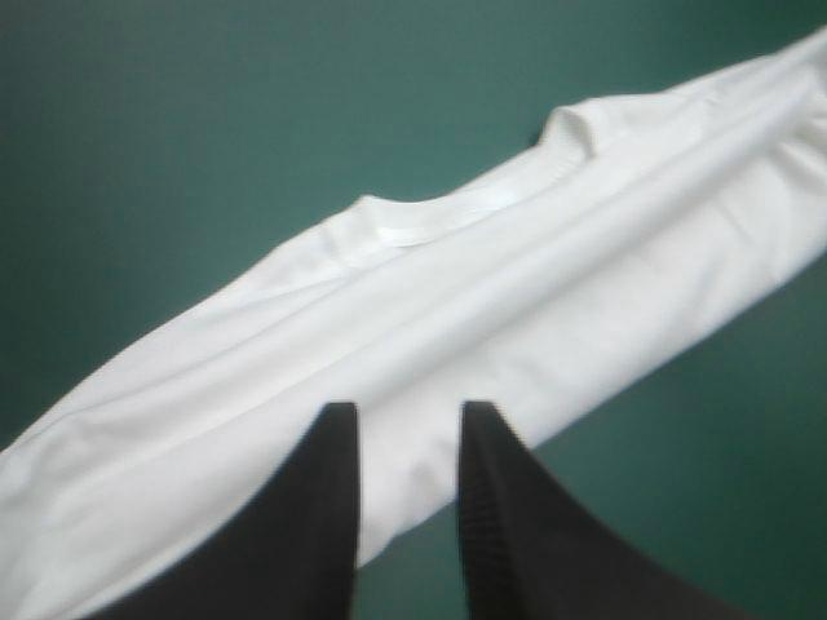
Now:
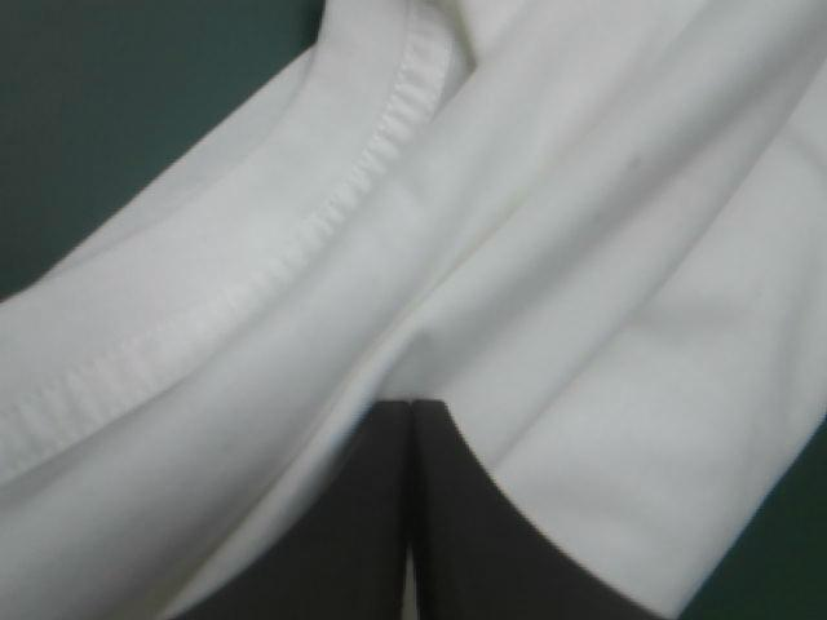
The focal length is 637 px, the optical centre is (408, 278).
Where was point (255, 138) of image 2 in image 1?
[494, 171]
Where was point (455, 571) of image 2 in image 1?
on the gripper
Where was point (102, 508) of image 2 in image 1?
[440, 259]
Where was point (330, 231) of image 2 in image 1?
[515, 201]
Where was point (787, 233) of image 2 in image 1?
[705, 246]
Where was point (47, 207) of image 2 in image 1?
[431, 179]
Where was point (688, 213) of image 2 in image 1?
[656, 226]
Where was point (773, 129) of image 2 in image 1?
[701, 203]
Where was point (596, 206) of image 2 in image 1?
[614, 211]
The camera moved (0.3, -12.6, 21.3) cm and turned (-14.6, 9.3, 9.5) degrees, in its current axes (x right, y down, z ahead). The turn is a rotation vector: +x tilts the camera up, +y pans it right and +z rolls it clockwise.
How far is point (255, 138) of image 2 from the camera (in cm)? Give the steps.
Same point in image 1: (494, 171)
Lens distortion: small
Corrected for the turn = (494, 171) rotated by (14.6, -9.3, -9.5) degrees = (358, -11)
Shift in y = -11 - 138 = -149 px
Pixels from centre = -11 - 278 = -289 px
Depth = (focal length * move down - pixels from centre * move ahead) / shift = (637 * (-12.6) - (-289) * 21.3) / (-149) = (-8026.2 - (-6155.7)) / (-149) = -1870.5 / (-149) = 12.6 cm
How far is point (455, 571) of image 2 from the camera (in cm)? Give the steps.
Same point in image 1: it moves with the camera, so can't triangulate
Depth ~ 6.6 cm
